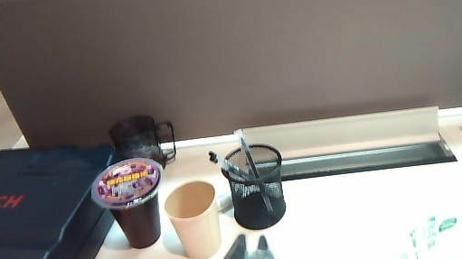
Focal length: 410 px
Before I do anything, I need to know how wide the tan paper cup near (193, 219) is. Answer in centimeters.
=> Around 6.0 cm.
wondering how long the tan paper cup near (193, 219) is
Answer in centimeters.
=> Around 10.8 cm.
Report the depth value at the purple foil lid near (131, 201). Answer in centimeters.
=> Around 54.8 cm.
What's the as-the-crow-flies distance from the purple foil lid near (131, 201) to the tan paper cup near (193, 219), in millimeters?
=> Around 89 mm.
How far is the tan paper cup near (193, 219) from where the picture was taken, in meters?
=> Around 0.534 m.
